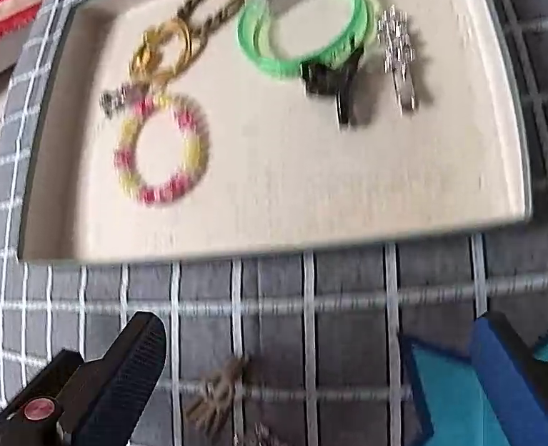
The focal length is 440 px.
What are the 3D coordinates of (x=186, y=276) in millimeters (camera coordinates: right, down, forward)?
(-49, 30, 240)

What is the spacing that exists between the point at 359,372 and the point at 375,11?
191mm

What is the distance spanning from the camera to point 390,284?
0.634ft

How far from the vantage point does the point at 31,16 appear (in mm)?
927

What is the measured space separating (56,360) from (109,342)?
8.5cm

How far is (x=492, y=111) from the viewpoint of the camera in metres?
0.186

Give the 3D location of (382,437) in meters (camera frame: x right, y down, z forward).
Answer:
(0.047, 0.098, 0.179)

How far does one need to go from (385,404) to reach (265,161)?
0.135 meters

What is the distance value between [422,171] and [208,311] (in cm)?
13.0

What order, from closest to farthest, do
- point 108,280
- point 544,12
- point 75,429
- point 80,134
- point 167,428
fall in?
point 75,429
point 544,12
point 167,428
point 108,280
point 80,134

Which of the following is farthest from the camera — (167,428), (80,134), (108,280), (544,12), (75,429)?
(80,134)

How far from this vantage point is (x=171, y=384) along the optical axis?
0.755 feet

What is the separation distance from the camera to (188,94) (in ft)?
0.862

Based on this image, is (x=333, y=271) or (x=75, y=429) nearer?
(x=75, y=429)

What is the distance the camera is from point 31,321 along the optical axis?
296 millimetres

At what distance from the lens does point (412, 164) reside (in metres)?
0.198

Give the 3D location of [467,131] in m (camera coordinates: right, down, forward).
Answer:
(0.091, -0.043, 0.190)

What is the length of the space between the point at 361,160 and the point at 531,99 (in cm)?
9.1

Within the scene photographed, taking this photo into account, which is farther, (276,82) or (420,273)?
(276,82)

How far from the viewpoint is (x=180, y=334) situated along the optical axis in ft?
0.769

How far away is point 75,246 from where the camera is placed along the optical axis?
0.920 ft

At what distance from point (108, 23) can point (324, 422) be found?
0.335 m

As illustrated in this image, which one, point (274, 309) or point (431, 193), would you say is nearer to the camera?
point (431, 193)
